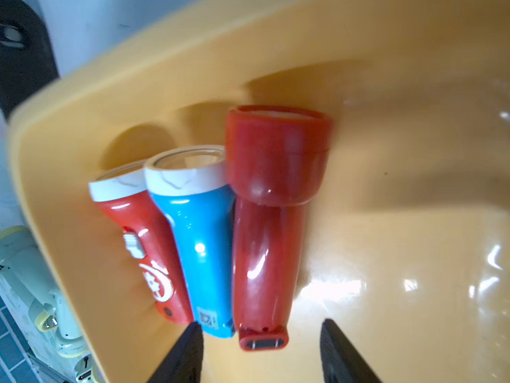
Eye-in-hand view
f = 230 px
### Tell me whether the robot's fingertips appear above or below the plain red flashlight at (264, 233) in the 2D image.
below

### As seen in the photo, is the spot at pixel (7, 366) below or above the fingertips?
below

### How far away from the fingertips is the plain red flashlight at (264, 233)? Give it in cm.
3.7 centimetres

